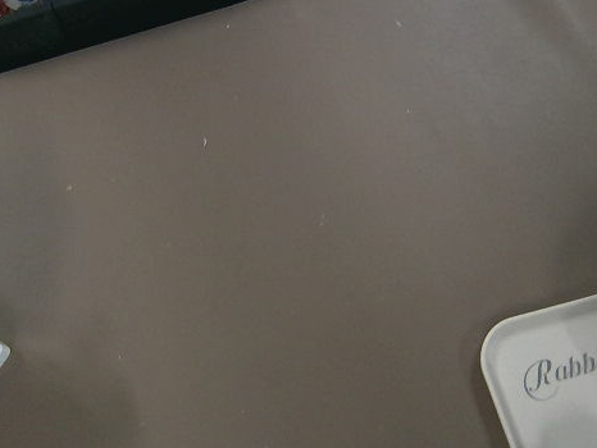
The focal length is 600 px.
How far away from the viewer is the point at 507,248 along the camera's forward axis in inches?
18.99

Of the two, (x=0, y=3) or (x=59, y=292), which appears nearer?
(x=59, y=292)

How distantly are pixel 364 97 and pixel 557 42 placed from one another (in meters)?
0.192

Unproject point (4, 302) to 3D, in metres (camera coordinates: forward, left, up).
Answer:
(0.461, 0.228, -0.061)

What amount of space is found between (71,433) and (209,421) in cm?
9.9

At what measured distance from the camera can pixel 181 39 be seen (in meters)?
0.550

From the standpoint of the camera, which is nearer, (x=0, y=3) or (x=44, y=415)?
(x=44, y=415)

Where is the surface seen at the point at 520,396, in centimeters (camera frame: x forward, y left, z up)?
(44.2, -16.3, -12.6)

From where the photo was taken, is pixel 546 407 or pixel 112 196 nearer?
pixel 546 407

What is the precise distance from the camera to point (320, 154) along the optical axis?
20.04 inches

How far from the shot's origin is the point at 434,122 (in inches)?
20.52

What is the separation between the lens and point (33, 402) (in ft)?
1.433

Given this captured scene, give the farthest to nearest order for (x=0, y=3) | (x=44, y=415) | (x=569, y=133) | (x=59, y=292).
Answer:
1. (x=0, y=3)
2. (x=569, y=133)
3. (x=59, y=292)
4. (x=44, y=415)

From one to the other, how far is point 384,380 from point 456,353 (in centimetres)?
5.8

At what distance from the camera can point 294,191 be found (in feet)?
1.630

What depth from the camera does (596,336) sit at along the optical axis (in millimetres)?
458

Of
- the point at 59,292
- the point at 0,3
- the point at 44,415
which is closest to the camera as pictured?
the point at 44,415

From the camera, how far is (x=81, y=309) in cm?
46.1

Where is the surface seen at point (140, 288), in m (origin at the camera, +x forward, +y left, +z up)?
(0.467, 0.124, -0.051)

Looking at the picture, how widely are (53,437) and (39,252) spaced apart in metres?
0.142

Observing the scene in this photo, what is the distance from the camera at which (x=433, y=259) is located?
1.570 ft

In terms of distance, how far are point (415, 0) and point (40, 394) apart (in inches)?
18.61
